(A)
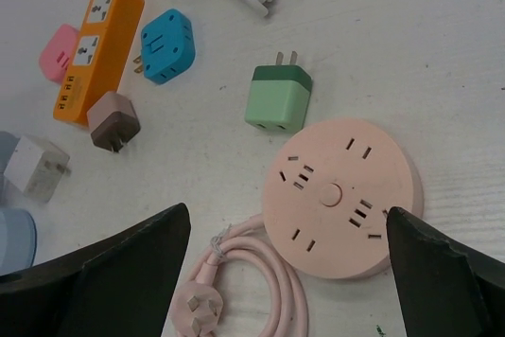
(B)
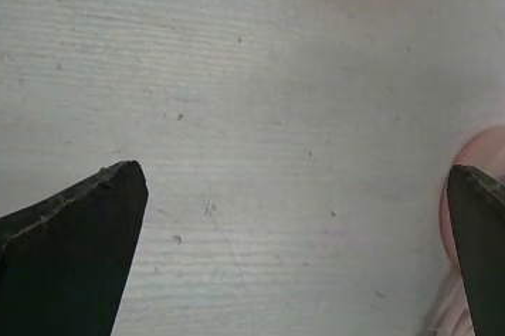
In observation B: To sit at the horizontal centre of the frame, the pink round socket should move left.
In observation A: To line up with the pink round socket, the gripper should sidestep right.
